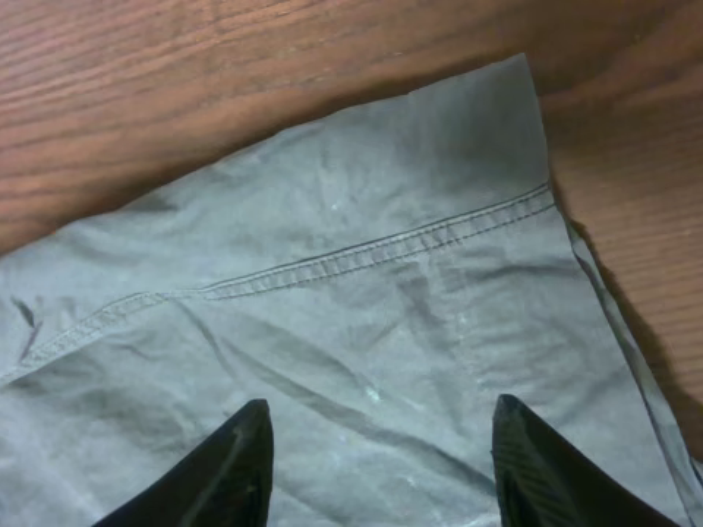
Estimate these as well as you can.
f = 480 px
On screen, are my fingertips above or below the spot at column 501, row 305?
The fingertips appear below the spot at column 501, row 305 in the camera image.

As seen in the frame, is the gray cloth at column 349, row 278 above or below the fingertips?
The gray cloth at column 349, row 278 appears above the fingertips in the frame.

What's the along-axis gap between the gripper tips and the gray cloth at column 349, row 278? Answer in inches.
Roughly 5.1 inches ahead of the tips.

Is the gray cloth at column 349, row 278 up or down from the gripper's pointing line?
The gripper should go down.

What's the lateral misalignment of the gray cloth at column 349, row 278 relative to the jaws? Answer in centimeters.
Close to 1.5 centimeters to the left.

